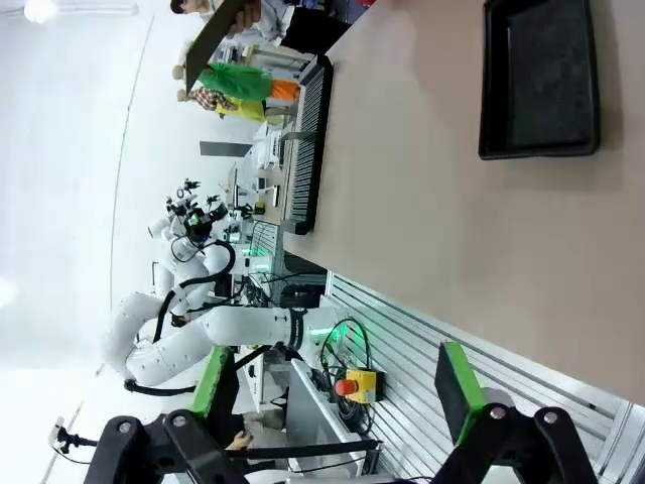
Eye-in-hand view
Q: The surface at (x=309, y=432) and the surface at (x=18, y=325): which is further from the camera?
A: Between the surface at (x=309, y=432) and the surface at (x=18, y=325), the more distant from the lens is the surface at (x=18, y=325).
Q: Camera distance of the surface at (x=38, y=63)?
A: The surface at (x=38, y=63) sits 3.80 m from the camera.
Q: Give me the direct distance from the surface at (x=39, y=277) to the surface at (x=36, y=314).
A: The 3D distance between the surface at (x=39, y=277) and the surface at (x=36, y=314) comes to 0.64 m.
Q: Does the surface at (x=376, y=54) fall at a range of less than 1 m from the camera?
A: Yes
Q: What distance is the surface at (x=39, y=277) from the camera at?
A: From where the picture was taken, the surface at (x=39, y=277) is about 4.51 m away.
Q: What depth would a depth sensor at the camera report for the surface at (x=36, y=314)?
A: The estimated depth of the surface at (x=36, y=314) from the camera is 4.56 m.
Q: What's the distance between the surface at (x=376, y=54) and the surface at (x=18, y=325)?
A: Between the surface at (x=376, y=54) and the surface at (x=18, y=325), the distance is 6.65 m.
